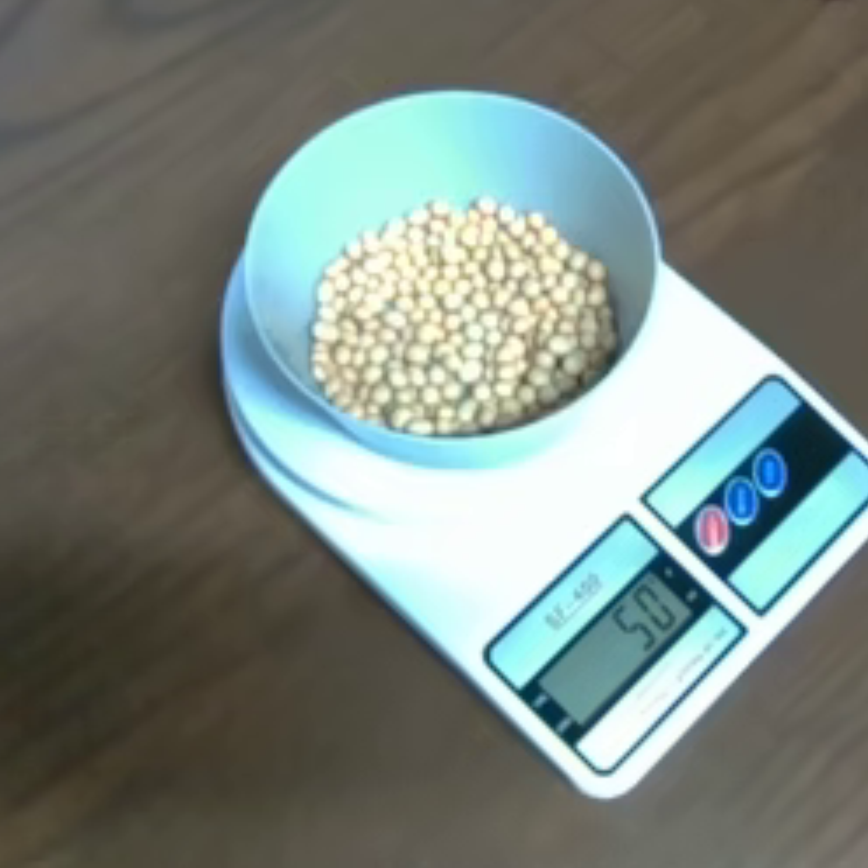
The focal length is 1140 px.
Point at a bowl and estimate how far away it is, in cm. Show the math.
Pixel: (446, 145)
Endpoints: (330, 418), (571, 123)
Span in the image = sqrt((571 - 330)**2 + (418 - 123)**2) = 381 px
Real span ~ 11.6 cm
Depth = focal length * real span / span in the image = 1140 * 11.6 / 381 = 34.7 cm
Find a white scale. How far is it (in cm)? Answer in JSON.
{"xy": [600, 572], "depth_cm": 36.5}
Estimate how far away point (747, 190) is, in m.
0.440
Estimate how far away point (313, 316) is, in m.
0.358
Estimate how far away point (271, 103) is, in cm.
44.4
